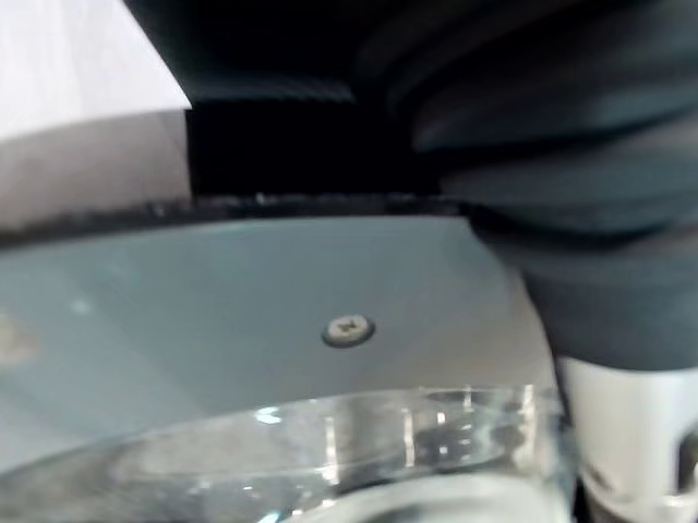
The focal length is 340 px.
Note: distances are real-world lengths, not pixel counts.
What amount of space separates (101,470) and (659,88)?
0.470 ft

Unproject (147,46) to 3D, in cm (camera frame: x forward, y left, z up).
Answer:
(12.2, 7.5, 8.4)

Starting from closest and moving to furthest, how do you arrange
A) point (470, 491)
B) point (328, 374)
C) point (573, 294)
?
point (573, 294), point (328, 374), point (470, 491)

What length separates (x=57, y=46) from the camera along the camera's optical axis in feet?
0.381

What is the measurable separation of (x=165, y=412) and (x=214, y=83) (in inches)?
3.36

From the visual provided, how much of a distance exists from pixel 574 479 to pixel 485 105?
153mm

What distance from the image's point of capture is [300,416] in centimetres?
9.7

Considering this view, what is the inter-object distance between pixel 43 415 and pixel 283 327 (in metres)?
0.060

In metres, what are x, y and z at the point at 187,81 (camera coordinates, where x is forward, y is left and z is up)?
(0.089, 0.044, 0.052)

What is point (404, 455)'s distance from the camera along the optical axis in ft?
0.383

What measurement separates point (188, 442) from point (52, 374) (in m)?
0.038

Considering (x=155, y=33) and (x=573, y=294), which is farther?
(x=155, y=33)

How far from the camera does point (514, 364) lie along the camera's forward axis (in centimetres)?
9.8

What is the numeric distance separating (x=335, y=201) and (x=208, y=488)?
3.99 inches

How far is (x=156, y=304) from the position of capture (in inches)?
2.73

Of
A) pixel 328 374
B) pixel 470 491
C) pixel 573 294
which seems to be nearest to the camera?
pixel 573 294

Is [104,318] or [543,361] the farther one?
[543,361]

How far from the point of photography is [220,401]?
3.41 inches

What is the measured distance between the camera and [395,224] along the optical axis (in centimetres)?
6.8

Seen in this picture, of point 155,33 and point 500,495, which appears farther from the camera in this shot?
point 500,495

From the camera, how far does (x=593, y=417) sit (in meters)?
0.082

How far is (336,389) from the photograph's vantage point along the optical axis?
9.2 centimetres

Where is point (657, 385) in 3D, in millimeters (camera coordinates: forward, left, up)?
(69, -61, -21)
